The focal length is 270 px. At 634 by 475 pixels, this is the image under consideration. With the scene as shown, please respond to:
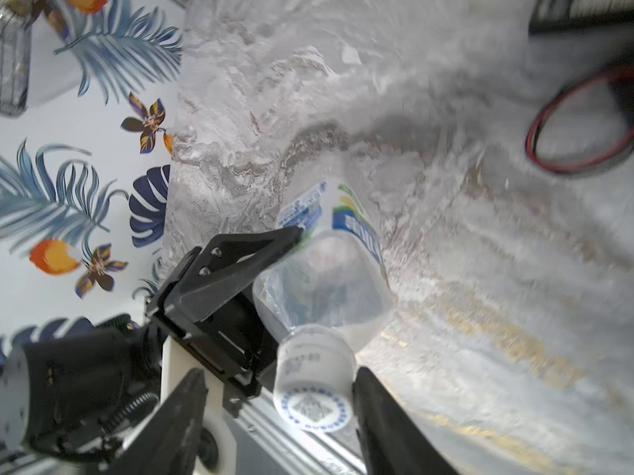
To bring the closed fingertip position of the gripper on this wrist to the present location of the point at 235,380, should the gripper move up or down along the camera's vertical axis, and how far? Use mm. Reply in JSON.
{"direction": "down", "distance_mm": 40}

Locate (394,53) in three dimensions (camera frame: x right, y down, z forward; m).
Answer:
(0.094, -0.214, 0.346)

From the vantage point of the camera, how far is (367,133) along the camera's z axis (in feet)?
1.182

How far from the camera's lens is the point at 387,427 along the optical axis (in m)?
0.076

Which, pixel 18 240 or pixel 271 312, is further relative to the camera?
pixel 18 240

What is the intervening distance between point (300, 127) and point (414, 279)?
263 millimetres

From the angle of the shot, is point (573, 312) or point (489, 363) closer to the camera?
point (573, 312)

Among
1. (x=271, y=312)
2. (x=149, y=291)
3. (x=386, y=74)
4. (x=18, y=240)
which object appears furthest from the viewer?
(x=149, y=291)

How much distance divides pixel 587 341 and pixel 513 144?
169 millimetres

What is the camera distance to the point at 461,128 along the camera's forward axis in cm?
30.6

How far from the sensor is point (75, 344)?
15.9cm

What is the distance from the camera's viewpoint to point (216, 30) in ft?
1.783

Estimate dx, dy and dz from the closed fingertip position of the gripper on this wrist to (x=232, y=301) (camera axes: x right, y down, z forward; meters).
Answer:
(-0.048, -0.007, 0.086)

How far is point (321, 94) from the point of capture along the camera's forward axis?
39.7cm

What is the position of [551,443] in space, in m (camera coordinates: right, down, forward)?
(0.199, 0.166, 0.265)

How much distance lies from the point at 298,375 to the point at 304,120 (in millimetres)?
382

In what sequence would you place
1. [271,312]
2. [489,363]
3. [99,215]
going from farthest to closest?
[99,215]
[489,363]
[271,312]

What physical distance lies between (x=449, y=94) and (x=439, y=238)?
14.9 cm

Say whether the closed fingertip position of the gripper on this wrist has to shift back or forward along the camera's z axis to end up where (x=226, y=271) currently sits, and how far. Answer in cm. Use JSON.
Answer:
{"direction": "forward", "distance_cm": 6.4}

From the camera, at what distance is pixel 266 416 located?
42.5 cm

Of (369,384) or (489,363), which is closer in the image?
(369,384)

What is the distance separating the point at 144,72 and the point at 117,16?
103 mm

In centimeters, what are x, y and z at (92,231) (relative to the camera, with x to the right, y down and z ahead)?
(-51.4, -1.2, 54.0)

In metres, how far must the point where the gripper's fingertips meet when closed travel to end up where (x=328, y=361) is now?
0.019

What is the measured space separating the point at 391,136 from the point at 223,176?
0.322 meters

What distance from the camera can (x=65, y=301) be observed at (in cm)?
52.4

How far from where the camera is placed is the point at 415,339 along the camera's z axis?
0.321 metres
